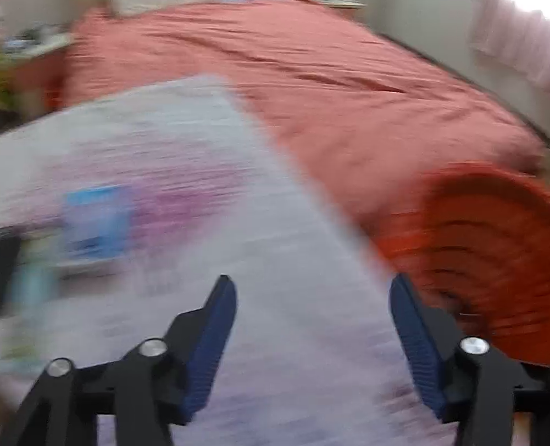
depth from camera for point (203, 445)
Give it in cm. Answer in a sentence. Measured from the camera, point (203, 445) is 14.2 cm away.
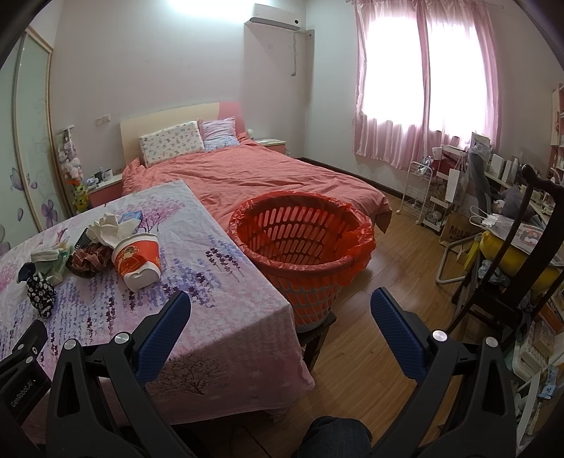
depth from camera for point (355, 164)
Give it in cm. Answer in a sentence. Measured from the camera, point (355, 164) is 267.4 cm away.
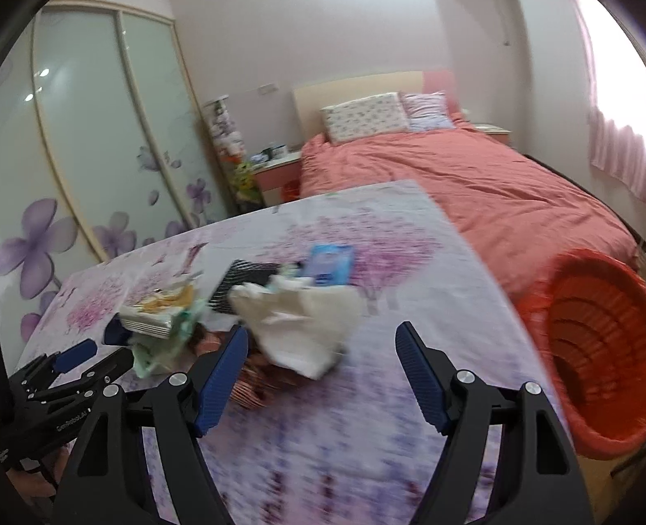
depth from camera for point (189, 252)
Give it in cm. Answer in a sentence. Measured from the camera, point (189, 252) is 43.7 cm away.
